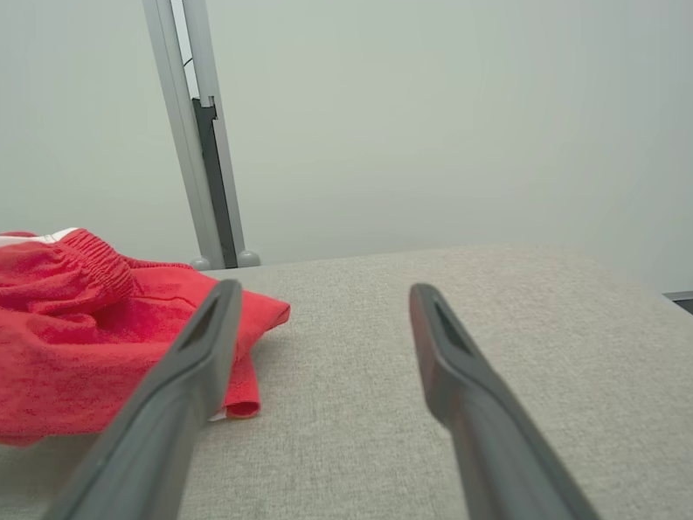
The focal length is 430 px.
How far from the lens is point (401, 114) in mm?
662

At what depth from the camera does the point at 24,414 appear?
171 millimetres

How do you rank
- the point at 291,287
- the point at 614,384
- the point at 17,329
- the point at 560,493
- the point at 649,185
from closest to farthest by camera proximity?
the point at 560,493 < the point at 17,329 < the point at 614,384 < the point at 291,287 < the point at 649,185

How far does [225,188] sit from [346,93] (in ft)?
0.79

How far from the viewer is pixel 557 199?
0.75 metres

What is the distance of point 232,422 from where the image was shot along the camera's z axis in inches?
9.30

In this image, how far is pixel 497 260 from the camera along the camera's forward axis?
16.39 inches

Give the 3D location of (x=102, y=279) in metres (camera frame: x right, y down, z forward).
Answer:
(-0.122, 0.009, 0.208)

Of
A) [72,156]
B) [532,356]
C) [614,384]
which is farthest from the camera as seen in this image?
[72,156]

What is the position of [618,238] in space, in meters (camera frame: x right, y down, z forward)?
(0.497, -0.040, 0.792)

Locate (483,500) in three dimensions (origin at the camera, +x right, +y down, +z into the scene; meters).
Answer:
(0.021, 0.036, 0.063)

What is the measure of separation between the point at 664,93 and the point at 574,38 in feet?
0.61

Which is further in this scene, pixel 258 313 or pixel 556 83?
pixel 556 83

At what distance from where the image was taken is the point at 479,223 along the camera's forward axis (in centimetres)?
75.3

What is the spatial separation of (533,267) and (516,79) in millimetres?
385

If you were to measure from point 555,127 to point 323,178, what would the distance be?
1.239 ft

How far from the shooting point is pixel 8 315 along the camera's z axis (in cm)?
17.5

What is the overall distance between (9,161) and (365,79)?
0.55 meters

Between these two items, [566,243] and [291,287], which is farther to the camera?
[566,243]

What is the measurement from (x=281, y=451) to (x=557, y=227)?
0.70m

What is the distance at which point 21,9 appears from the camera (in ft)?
1.78

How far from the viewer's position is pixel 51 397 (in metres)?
0.18
